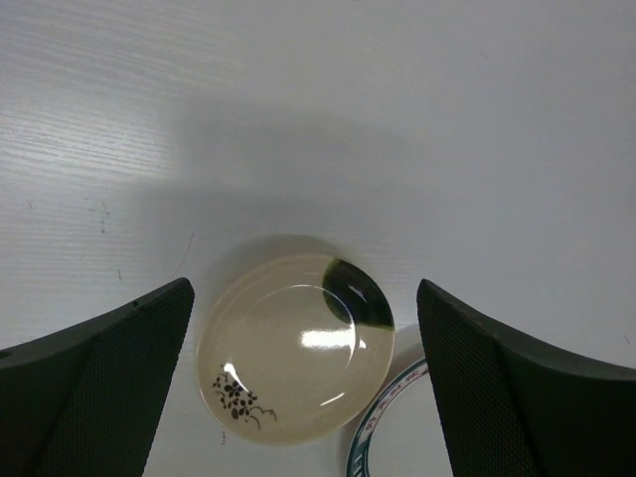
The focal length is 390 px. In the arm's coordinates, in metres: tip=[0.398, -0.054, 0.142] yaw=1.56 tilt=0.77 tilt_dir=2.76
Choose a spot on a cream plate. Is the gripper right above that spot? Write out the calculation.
Cream plate: pixel (294, 352)
Where the gripper would land: (249, 235)
Gap right in the picture ≈ 0.031 m
Gap up in the picture ≈ -0.091 m
Picture right, in the arm's axes = (cos(yaw), sin(yaw)) = (cos(1.56), sin(1.56)) = (0.011, 1.000)
Picture up, in the arm's axes = (-sin(yaw), cos(yaw)) = (-1.000, 0.011)
Move = gap right × picture right + gap up × picture up = 0.031 × (0.011, 1.000) + (-0.091) × (-1.000, 0.011) = (0.091, 0.030) m
Target = tip + move = (0.398, -0.054) + (0.091, 0.030) = (0.489, -0.024) m
Length of the move = √(0.091² + 0.030²) = 0.096 m
Lined up (within 0.02 m)? 0.096 ≥ 0.02, so no
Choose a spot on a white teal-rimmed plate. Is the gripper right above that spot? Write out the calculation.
White teal-rimmed plate: pixel (398, 439)
Where the gripper would land: (249, 235)
Gap right in the picture ≈ 0.128 m
Gap up in the picture ≈ -0.192 m
Picture right, in the arm's axes = (cos(yaw), sin(yaw)) = (cos(1.56), sin(1.56)) = (0.011, 1.000)
Picture up, in the arm's axes = (-sin(yaw), cos(yaw)) = (-1.000, 0.011)
Move = gap right × picture right + gap up × picture up = 0.128 × (0.011, 1.000) + (-0.192) × (-1.000, 0.011) = (0.193, 0.126) m
Target = tip + move = (0.398, -0.054) + (0.193, 0.126) = (0.591, 0.072) m
Length of the move = √(0.193² + 0.126²) = 0.230 m
Lined up (within 0.02 m)? 0.230 ≥ 0.02, so no
